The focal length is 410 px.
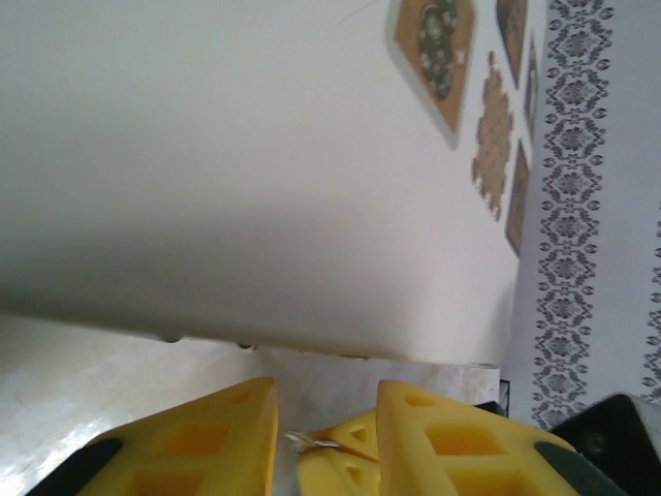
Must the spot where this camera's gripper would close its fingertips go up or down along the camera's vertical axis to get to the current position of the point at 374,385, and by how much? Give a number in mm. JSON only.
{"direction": "down", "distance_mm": 51}

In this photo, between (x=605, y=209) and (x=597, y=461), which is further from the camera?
(x=605, y=209)

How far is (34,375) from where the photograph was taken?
101 millimetres

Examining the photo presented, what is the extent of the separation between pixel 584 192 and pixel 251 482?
0.61m

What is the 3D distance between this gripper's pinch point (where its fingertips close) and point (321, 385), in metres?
0.12

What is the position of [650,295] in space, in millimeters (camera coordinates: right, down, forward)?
(425, 57, 523)

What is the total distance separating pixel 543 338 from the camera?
1.982 ft

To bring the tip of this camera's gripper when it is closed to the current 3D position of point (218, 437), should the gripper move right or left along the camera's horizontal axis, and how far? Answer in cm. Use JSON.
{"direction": "left", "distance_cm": 1.9}

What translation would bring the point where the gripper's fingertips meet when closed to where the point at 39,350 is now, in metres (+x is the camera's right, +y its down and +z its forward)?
(-0.072, -0.009, 0.008)

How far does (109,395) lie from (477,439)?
101 mm

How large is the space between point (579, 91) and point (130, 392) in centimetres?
61.9

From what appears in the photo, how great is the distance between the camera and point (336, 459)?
13.5 cm

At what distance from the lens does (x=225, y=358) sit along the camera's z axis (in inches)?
6.01

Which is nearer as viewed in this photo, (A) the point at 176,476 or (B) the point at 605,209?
(A) the point at 176,476

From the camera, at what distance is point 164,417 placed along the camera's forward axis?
71 millimetres

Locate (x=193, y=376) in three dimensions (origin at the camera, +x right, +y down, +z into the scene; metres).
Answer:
(-0.045, 0.044, 0.141)

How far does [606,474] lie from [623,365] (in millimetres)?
535

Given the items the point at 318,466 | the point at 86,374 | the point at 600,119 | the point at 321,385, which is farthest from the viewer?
the point at 600,119

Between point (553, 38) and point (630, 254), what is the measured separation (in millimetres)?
303

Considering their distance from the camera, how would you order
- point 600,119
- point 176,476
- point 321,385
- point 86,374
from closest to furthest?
point 176,476
point 86,374
point 321,385
point 600,119

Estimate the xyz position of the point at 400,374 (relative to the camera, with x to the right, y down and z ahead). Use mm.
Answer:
(54, 87, 288)

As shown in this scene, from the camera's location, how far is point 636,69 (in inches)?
19.37

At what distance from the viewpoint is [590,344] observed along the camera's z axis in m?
0.57

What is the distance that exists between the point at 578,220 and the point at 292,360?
1.725ft

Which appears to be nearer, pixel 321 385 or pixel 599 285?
pixel 321 385

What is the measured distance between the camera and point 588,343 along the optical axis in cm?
57.2

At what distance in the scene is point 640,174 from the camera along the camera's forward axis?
1.664 ft
